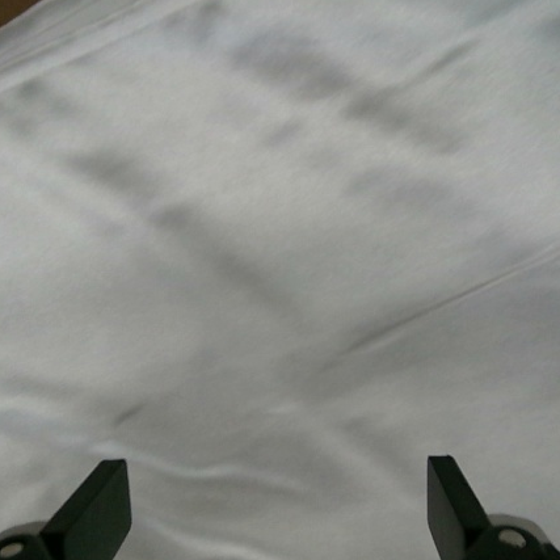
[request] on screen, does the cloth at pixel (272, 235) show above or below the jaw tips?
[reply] Above
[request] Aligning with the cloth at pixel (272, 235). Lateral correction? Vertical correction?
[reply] 0.5 centimeters left; 7.3 centimeters up
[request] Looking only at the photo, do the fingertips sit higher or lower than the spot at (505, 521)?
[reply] Higher
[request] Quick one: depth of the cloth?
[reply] About 20.0 centimeters
